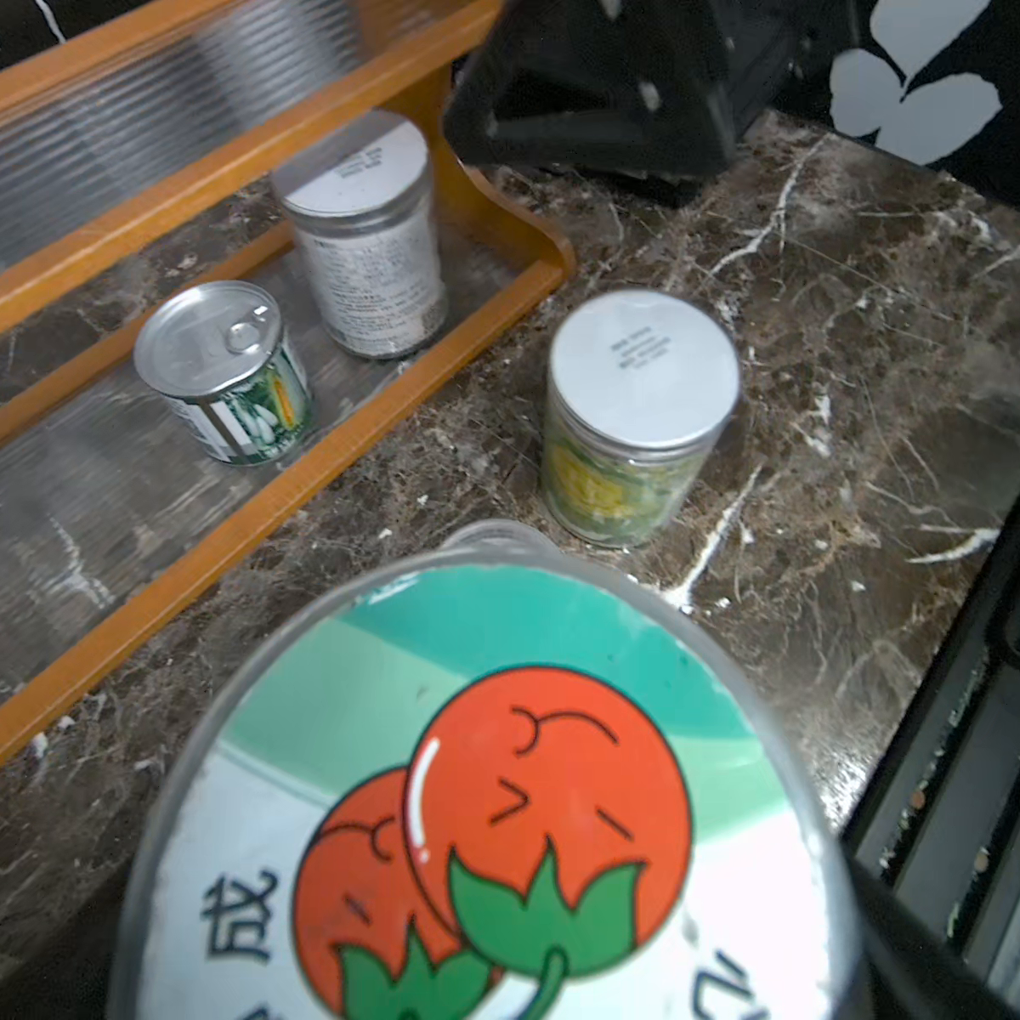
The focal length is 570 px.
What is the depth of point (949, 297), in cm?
39.5
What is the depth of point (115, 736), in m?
0.283
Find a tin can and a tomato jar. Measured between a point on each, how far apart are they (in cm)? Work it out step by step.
Tin can: at (214, 359), depth ≈ 29.0 cm
Tomato jar: at (355, 189), depth ≈ 28.3 cm
Offset across the image ≈ 10.6 cm
Depth offset = 29.0 - 28.3 = 0.7 cm
Distance = √(offset across the image² + depth offset²) = √(10.6² + 0.7²) = 10.6 cm
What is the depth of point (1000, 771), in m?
0.262
